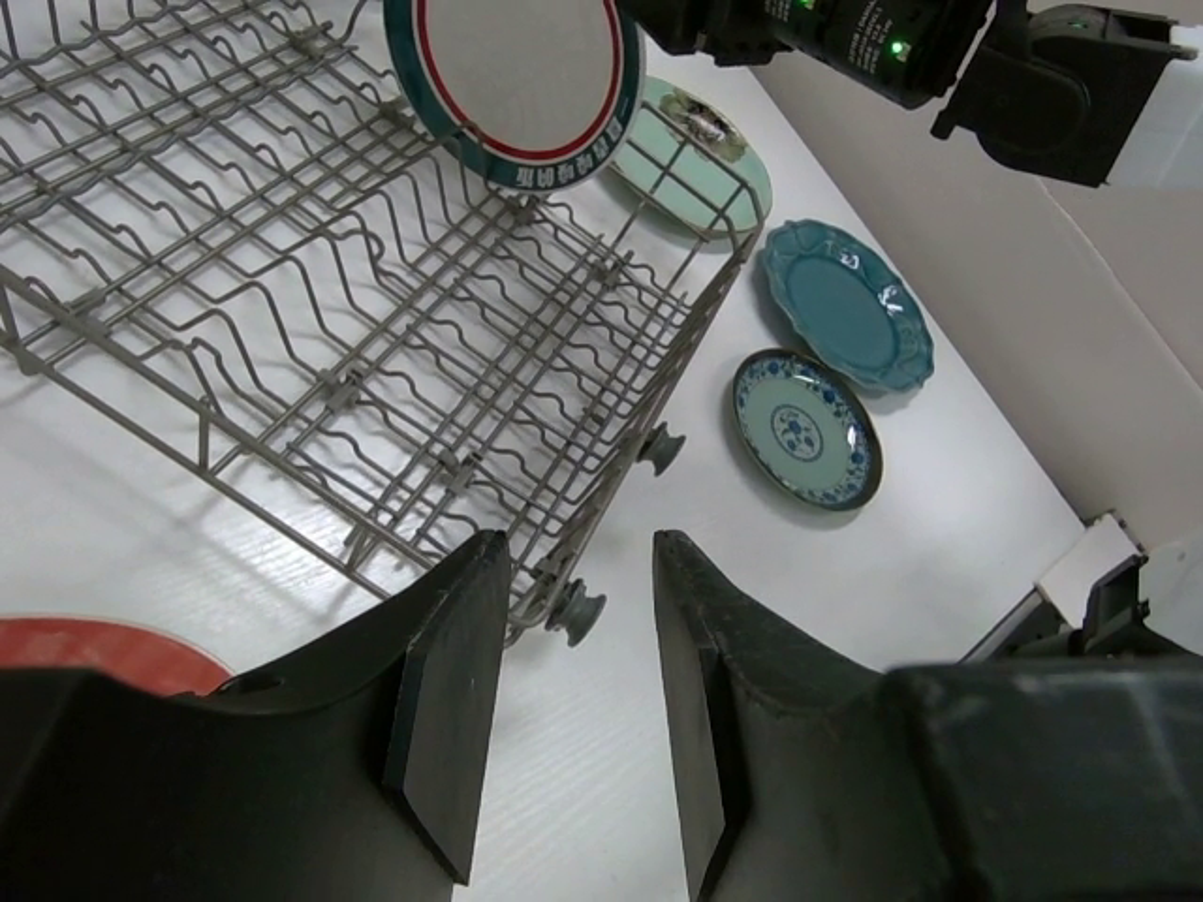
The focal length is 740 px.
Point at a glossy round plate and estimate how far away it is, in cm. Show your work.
Location: (803, 423)
Endpoints: (756, 353), (858, 507)
Apparent span = √((858 - 756)² + (507 - 353)²) = 185 px
Physical span ≈ 15.0 cm
Depth = focal length × physical span / apparent span = 740 × 15.0 / 185 = 60.0 cm
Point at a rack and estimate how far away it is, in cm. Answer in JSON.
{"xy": [390, 348], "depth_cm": 45.8}
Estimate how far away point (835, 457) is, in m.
0.610
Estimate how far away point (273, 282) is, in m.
0.448
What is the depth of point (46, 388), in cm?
36.2
